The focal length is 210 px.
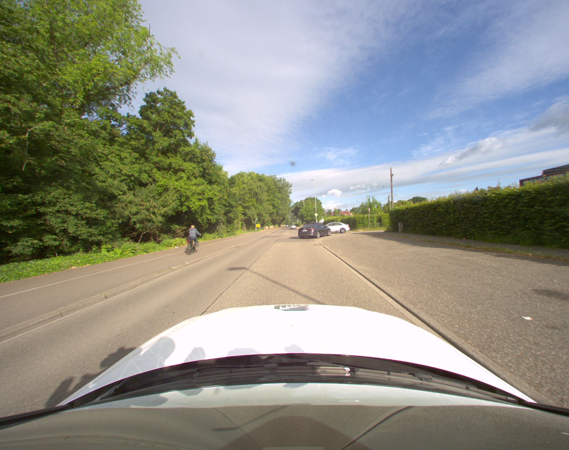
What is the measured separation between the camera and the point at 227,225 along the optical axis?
107ft

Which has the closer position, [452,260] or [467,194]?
[452,260]

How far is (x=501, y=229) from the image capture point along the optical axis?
9.05m

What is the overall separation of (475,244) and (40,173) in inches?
725

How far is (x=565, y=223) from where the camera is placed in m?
6.77

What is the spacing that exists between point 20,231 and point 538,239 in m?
20.4

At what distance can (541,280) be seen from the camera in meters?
4.47

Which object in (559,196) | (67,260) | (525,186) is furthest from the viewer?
(67,260)

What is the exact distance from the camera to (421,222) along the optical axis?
14.5m

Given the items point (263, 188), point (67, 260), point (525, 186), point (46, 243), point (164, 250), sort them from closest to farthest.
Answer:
point (525, 186), point (67, 260), point (46, 243), point (164, 250), point (263, 188)

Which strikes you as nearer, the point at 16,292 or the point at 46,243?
the point at 16,292

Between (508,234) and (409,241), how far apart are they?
4010 mm

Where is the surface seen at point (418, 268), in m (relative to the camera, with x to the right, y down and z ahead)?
(3.79, 1.29, 6.18)

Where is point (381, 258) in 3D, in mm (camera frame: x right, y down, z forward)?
(3543, 1303, 8144)

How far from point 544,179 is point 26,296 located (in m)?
16.0

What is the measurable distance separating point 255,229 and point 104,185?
3813 centimetres

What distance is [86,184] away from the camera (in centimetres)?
1049

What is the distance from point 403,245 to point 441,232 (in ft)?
12.9

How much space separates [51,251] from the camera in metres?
10.1

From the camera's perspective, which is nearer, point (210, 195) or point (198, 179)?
point (210, 195)

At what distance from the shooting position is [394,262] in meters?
7.25

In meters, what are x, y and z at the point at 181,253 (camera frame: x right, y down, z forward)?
(-6.61, 1.83, 13.13)

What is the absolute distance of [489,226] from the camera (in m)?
9.65
